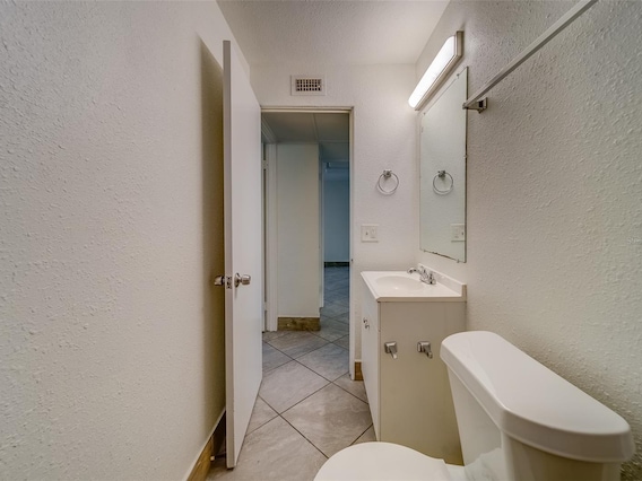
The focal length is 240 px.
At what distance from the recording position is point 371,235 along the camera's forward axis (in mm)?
1816

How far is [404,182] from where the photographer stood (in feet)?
5.93

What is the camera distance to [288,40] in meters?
1.53

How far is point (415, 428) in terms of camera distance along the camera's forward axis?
1.16 metres

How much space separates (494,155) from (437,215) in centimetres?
51

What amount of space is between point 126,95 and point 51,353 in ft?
2.17

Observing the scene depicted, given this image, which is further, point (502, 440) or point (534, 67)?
point (534, 67)

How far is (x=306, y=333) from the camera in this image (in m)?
2.57

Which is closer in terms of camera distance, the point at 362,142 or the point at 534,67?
the point at 534,67

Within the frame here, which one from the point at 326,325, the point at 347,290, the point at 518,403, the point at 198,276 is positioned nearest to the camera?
the point at 518,403

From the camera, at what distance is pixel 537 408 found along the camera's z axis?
0.53m

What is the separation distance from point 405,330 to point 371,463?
541mm

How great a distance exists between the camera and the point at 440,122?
58.1 inches

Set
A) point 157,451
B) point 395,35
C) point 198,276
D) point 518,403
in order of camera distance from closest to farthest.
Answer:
point 518,403 → point 157,451 → point 198,276 → point 395,35

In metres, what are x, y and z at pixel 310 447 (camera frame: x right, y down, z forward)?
(-0.06, 1.06, 1.25)

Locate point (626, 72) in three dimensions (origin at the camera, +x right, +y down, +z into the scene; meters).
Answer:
(0.68, -0.38, 0.60)

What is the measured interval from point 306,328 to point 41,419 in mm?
2336

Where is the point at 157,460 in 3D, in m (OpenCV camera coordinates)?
(-0.54, 0.73, 0.77)

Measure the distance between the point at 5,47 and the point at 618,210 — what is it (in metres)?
1.28

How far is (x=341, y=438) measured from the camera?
1.31 m

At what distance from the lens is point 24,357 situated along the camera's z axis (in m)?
0.41

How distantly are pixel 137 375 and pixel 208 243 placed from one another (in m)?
0.60

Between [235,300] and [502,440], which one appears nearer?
[502,440]
